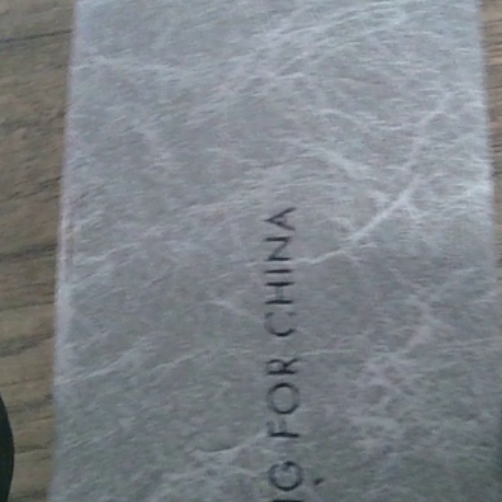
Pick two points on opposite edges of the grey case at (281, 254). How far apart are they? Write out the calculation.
Real span ≈ 6.3 cm
Edges: (61, 254), (493, 254)
Span in pixels = 493 - 61 = 432 px
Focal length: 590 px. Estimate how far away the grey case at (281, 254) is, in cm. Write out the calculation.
Depth = focal length × real span / span in pixels = 590 × 6.3 / 432 = 8.6 cm
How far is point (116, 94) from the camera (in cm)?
9.3
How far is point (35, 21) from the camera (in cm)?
13.4
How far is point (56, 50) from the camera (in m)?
0.133
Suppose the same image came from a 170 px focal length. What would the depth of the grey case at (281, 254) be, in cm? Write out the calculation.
Depth = focal length × real span / span in pixels = 170 × 6.3 / 432 = 2.5 cm
